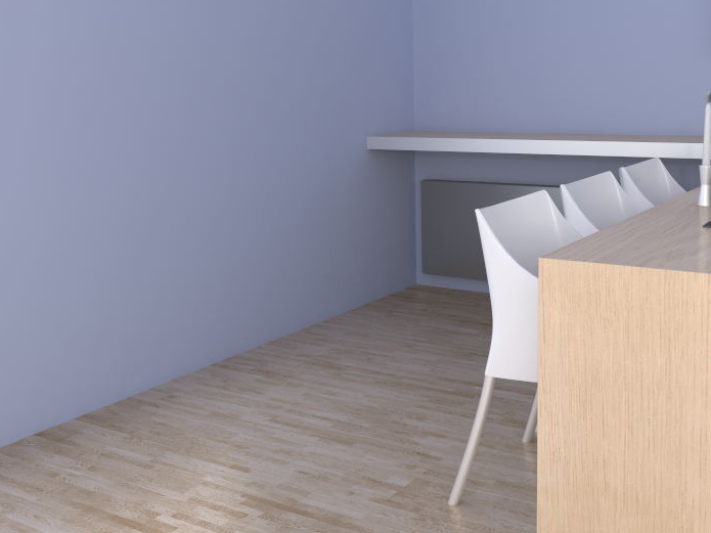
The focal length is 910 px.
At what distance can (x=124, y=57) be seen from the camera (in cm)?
316

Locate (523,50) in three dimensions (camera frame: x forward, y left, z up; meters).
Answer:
(4.39, -0.83, 1.06)

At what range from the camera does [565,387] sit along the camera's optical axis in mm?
2038

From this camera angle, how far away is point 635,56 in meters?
4.09

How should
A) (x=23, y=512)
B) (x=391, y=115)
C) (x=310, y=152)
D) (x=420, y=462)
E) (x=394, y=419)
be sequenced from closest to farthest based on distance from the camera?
(x=23, y=512) → (x=420, y=462) → (x=394, y=419) → (x=310, y=152) → (x=391, y=115)

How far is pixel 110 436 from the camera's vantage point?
2979mm

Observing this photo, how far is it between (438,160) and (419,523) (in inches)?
108

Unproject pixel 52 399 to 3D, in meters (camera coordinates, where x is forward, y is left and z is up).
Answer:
(3.07, 1.00, -0.44)

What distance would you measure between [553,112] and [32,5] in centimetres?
250

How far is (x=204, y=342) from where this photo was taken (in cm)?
364

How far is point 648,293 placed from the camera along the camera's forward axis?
74.4 inches

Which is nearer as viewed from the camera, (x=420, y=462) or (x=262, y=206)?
(x=420, y=462)

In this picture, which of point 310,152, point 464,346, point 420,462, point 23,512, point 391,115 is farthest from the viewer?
point 391,115

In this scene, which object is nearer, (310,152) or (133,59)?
(133,59)

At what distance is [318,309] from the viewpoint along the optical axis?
168 inches

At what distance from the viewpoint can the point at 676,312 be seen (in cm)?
186

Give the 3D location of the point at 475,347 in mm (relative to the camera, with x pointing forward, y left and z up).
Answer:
(3811, -503, -338)

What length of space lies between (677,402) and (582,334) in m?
0.24

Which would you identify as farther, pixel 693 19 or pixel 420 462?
pixel 693 19

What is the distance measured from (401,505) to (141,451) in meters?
0.89

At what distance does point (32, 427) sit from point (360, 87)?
7.28 feet

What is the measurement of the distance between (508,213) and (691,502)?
3.05 ft

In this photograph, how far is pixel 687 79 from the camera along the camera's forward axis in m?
3.98
